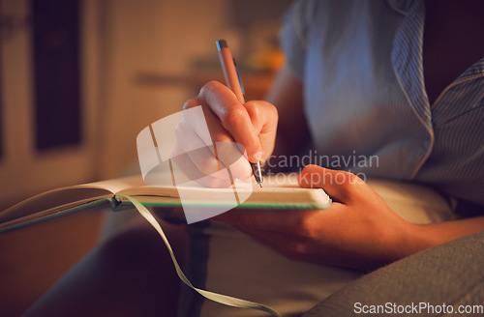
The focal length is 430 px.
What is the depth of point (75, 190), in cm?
29.7
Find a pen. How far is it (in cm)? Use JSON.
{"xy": [236, 90], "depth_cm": 37.7}
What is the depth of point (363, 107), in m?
0.451
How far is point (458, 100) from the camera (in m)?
0.377
